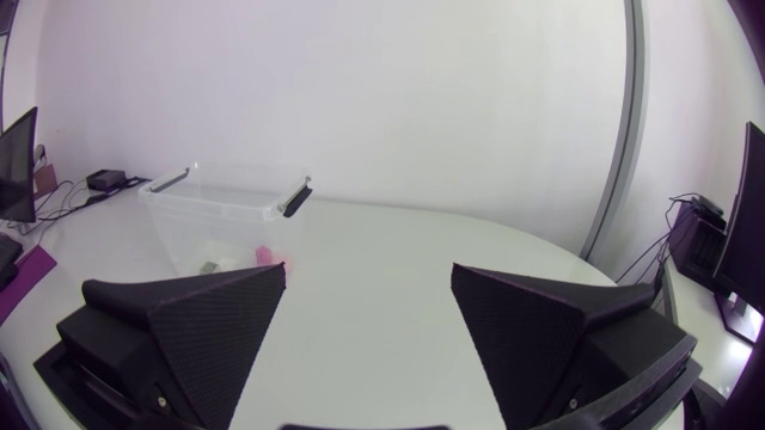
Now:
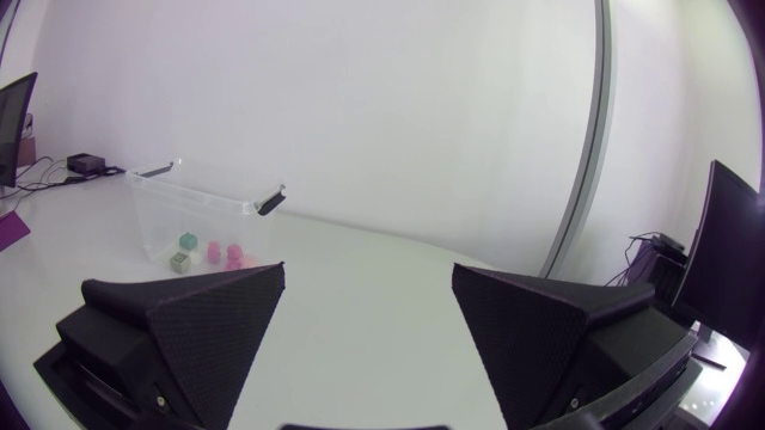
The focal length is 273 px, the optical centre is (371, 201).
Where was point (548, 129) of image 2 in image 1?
[582, 86]
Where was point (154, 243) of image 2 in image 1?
[181, 256]
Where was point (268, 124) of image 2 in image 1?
[286, 110]
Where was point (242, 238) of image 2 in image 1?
[270, 241]
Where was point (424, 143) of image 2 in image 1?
[456, 111]
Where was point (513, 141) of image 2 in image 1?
[548, 101]
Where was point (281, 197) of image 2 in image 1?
[308, 191]
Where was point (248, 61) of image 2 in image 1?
[254, 49]
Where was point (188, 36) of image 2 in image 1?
[187, 35]
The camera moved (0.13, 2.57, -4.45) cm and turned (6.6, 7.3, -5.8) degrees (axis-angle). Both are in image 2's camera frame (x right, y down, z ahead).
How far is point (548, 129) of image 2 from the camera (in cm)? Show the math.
Match in image 1: (582, 86)
Lens distortion: too large to triangulate
Depth by eye ≈ 73.6 cm
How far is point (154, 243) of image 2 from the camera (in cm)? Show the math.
Match in image 1: (181, 256)
Lens distortion: too large to triangulate
Depth by eye ≈ 38.1 cm
